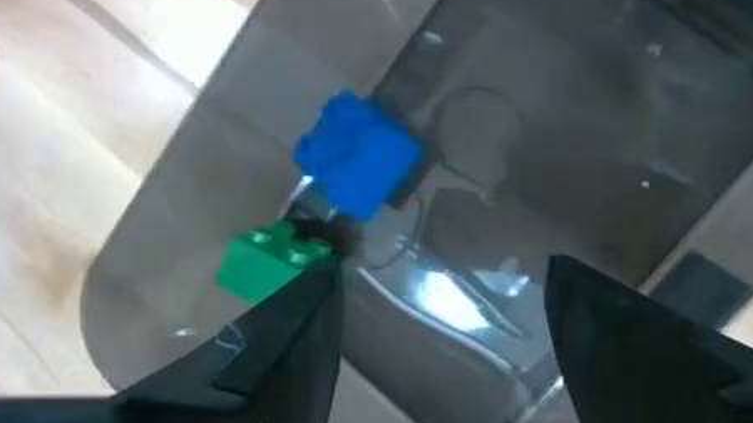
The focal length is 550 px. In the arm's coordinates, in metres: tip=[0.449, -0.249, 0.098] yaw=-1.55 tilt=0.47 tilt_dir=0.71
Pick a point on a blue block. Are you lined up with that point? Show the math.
Blue block: pixel (358, 152)
Spot straight below the gripper: (515, 244)
Gap right in the picture ≈ -0.050 m
Gap up in the picture ≈ 0.033 m
Picture right, in the arm's axes = (cos(yaw), sin(yaw)) = (cos(-1.55), sin(-1.55)) = (0.021, -1.000)
Picture up, in the arm's axes = (-sin(yaw), cos(yaw)) = (1.000, 0.021)
Move = gap right · picture right + gap up · picture up = -0.050 · (0.021, -1.000) + 0.033 · (1.000, 0.021) = (0.032, 0.051) m
Target = tip + move = (0.449, -0.249) + (0.032, 0.051) = (0.481, -0.198) m
Distance to move = √(0.032² + 0.051²) = 0.060 m
Lined up (within 0.02 m)? 0.060 ≥ 0.02, so no
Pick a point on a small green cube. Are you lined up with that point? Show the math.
Small green cube: pixel (268, 256)
Spot straight below the gripper: (515, 244)
Gap right in the picture ≈ -0.079 m
Gap up in the picture ≈ -0.003 m
Picture right, in the arm's axes = (cos(yaw), sin(yaw)) = (cos(-1.55), sin(-1.55)) = (0.021, -1.000)
Picture up, in the arm's axes = (-sin(yaw), cos(yaw)) = (1.000, 0.021)
Move = gap right · picture right + gap up · picture up = -0.079 · (0.021, -1.000) + (-0.003) · (1.000, 0.021) = (-0.005, 0.079) m
Target = tip + move = (0.449, -0.249) + (-0.005, 0.079) = (0.444, -0.170) m
Distance to move = √((-0.005)² + 0.079²) = 0.079 m
Lined up (within 0.02 m)? 0.079 ≥ 0.02, so no
